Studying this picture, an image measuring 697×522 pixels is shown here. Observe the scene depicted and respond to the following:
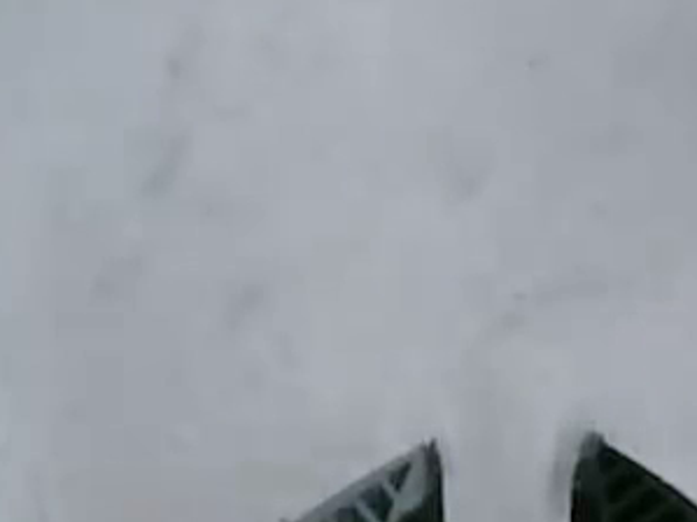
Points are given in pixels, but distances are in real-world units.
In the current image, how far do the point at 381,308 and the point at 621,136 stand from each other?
51 mm

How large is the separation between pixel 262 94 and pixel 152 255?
37mm

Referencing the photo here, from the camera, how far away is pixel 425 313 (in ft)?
0.592

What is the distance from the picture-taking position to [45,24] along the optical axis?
232 millimetres

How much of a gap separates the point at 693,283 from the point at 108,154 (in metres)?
0.118

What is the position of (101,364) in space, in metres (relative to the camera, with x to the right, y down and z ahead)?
(-0.046, 0.020, 0.207)

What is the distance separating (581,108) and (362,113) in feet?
0.135

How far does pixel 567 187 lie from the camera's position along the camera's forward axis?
17.7 cm

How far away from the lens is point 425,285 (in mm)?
182

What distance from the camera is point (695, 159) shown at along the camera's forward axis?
6.56 inches

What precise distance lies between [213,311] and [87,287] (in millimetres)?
28

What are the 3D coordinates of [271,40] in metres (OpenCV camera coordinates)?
(-0.014, -0.042, 0.208)

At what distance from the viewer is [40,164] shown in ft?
0.738

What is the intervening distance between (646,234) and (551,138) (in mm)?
24

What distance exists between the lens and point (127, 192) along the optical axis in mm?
215

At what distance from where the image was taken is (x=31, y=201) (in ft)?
0.734

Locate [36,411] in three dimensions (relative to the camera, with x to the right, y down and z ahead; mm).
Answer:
(-59, 29, 213)

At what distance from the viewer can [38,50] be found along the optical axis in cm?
23.2
